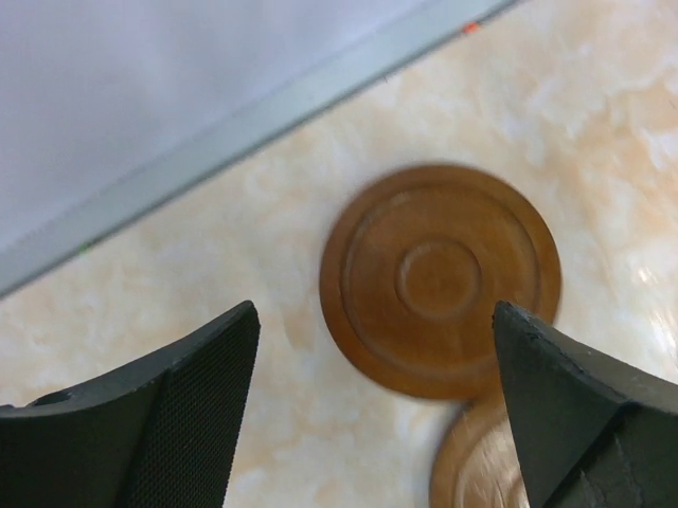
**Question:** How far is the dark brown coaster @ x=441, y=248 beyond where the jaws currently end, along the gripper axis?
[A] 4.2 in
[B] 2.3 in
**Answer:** B

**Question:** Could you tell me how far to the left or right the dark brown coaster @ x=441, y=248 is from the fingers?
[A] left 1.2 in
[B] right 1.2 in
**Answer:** B

